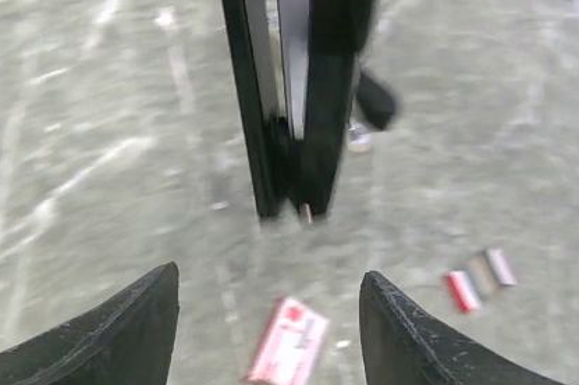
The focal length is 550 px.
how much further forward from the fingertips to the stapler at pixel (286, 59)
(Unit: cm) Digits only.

10.7

